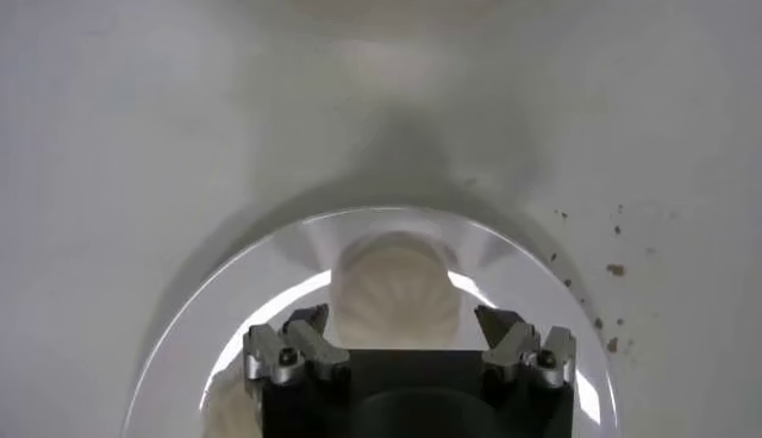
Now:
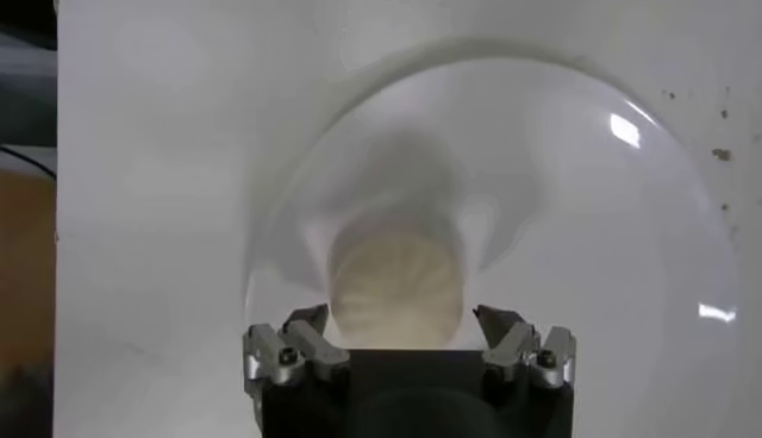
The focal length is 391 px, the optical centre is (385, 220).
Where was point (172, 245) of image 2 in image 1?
[57, 385]
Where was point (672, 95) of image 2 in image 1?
[564, 215]
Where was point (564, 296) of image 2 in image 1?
hidden
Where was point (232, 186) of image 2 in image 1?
[119, 324]
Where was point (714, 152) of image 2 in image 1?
[609, 268]
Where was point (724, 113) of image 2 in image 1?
[617, 230]
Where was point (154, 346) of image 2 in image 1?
out of view
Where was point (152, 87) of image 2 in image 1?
[38, 233]
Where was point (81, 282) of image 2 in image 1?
out of view
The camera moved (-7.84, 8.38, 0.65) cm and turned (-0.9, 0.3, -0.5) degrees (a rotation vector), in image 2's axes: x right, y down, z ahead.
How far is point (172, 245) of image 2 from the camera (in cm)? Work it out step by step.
In image 1: (57, 385)
Lens distortion: small
Corrected for the turn = (57, 385) rotated by (0.9, -0.3, 0.5) degrees = (54, 376)
Shift in y = 376 - 245 = 131 px
Pixels from centre = 376 - 220 = 156 px
Depth = (focal length * move down - pixels from centre * move ahead) / shift = (391 * 8.38 - 156 * 0.65) / 131 = (3276.58 - 101.4) / 131 = 3175.18 / 131 = 24.2 cm
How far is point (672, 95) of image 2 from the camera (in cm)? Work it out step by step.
In image 1: (564, 215)
Lens distortion: small
Corrected for the turn = (564, 215) rotated by (0.9, -0.3, 0.5) degrees = (562, 210)
Shift in y = 210 - 95 = 115 px
Pixels from centre = 210 - 220 = -10 px
Depth = (focal length * move down - pixels from centre * move ahead) / shift = (391 * 8.38 - (-10) * 0.65) / 115 = (3276.58 - (-6.5)) / 115 = 3283.08 / 115 = 28.5 cm
